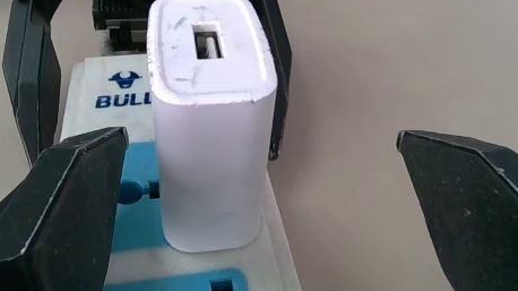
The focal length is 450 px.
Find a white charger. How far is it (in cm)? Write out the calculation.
Position in the image: (210, 133)
Edge pixels: (154, 126), (271, 116)
Apparent size = sqrt((271 - 154)**2 + (126 - 116)**2) = 117 px
True size ~ 2.4 cm
Depth = focal length * true size / apparent size = 450 * 2.4 / 117 = 9.2 cm
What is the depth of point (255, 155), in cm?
9.5
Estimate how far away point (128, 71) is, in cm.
16.0
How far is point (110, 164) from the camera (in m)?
0.093
